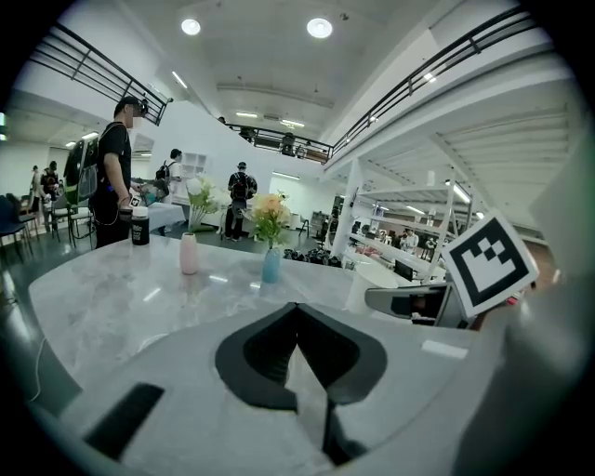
Operator: Camera distance of the point at (287, 170)? Measure in cm.
Robot: about 478 centimetres
Operator: I need to know which of the point at (322, 286) and the point at (289, 120) is farther from the camera.
Robot: the point at (289, 120)
Operator: what is distance of the point at (385, 296) to the camera
Measure in cm.
Robot: about 15 centimetres
